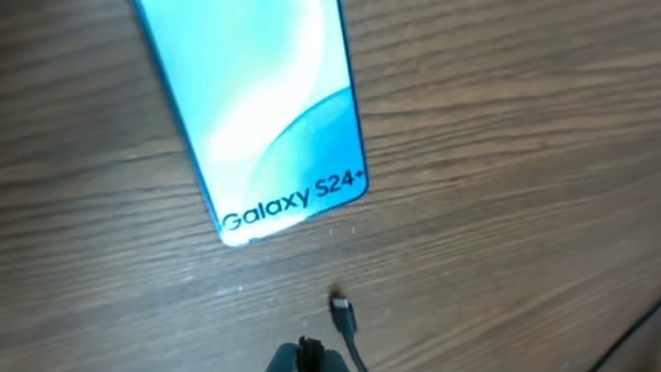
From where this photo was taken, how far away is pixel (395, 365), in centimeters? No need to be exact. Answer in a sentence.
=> The camera depth at pixel (395, 365) is 32 cm.
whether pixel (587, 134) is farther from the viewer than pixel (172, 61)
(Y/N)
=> Y
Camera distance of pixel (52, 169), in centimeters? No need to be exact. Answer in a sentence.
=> The camera is separated from pixel (52, 169) by 19 cm.
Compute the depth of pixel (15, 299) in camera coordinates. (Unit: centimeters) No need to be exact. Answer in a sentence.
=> The camera depth at pixel (15, 299) is 20 cm.
